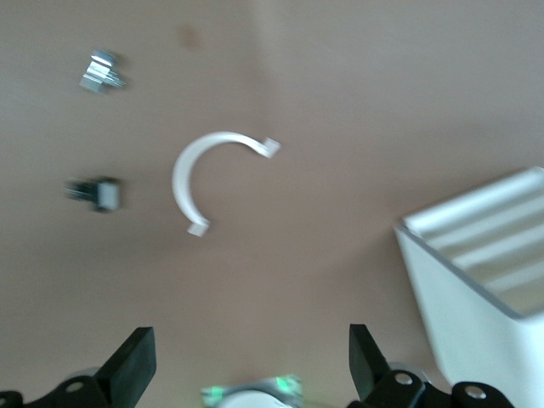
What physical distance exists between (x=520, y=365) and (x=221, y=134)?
46.2cm

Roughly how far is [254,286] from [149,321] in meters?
0.205

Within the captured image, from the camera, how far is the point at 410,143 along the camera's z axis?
54.6cm

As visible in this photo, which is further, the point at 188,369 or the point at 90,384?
the point at 188,369

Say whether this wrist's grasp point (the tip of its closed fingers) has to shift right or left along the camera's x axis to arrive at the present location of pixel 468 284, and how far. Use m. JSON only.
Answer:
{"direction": "right", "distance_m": 0.214}

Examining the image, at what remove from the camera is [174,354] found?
2.052ft

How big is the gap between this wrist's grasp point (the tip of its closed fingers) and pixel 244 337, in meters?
0.502

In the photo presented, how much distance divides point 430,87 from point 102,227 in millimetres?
579

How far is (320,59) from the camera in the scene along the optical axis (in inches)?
19.47

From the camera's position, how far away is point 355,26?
1.593 ft

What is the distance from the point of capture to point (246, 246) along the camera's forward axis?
0.575 meters

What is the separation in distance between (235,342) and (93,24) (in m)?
0.571

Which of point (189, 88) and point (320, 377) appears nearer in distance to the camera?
point (189, 88)

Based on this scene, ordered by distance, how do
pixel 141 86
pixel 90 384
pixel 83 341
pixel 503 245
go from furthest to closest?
pixel 83 341, pixel 141 86, pixel 503 245, pixel 90 384

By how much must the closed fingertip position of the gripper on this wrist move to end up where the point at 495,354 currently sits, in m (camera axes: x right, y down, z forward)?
(0.262, 0.105, 0.209)

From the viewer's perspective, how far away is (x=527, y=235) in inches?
17.85

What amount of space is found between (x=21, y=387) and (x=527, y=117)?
1027 millimetres

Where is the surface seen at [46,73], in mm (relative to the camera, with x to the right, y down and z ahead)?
(-327, -192, 468)

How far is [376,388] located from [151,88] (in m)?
0.498

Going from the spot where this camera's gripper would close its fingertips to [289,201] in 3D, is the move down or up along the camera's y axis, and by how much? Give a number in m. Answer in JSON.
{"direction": "up", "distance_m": 0.072}

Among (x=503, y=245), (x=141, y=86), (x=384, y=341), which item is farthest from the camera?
(x=384, y=341)

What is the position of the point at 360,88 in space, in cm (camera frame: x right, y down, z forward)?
(13.5, -18.6, 51.3)

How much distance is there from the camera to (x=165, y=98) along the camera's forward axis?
492mm

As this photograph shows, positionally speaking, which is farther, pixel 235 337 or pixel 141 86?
pixel 235 337

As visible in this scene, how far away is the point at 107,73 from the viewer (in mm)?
466

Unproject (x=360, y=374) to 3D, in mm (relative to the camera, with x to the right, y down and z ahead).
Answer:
(34, 66, 129)

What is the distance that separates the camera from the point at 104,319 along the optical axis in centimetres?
59.2
